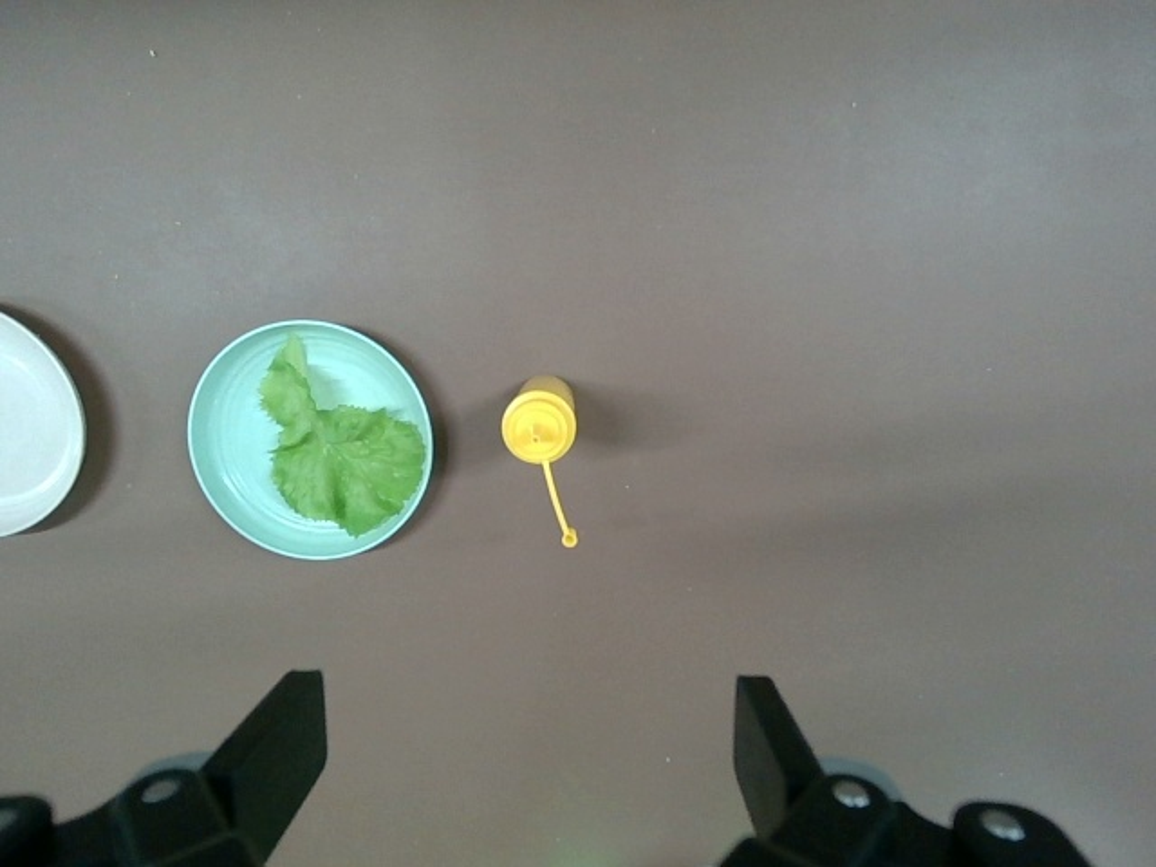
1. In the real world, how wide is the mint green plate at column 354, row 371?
19.8 cm
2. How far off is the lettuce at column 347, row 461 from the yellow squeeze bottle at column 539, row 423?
21.9 cm
